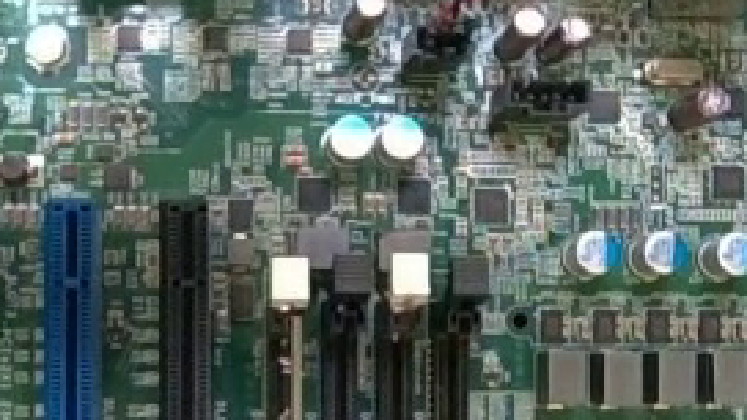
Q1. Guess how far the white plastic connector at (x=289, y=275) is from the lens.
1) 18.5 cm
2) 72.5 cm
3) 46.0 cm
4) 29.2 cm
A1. 1

